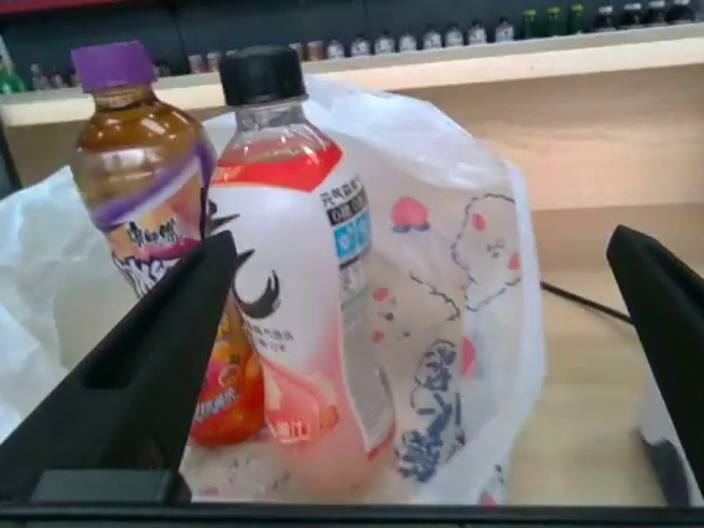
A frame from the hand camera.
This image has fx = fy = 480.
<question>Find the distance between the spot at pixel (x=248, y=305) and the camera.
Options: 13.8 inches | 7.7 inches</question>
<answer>7.7 inches</answer>
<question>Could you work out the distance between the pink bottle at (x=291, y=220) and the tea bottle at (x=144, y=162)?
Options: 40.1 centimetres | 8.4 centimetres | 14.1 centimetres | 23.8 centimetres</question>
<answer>8.4 centimetres</answer>
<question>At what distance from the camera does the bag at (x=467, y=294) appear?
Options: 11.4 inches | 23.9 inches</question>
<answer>11.4 inches</answer>
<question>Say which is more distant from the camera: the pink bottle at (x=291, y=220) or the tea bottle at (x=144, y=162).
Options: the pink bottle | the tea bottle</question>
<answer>the tea bottle</answer>
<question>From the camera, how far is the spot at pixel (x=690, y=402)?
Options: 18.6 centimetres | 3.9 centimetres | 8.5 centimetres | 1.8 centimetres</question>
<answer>8.5 centimetres</answer>
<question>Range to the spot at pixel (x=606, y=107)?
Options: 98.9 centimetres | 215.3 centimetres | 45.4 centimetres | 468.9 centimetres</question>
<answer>45.4 centimetres</answer>
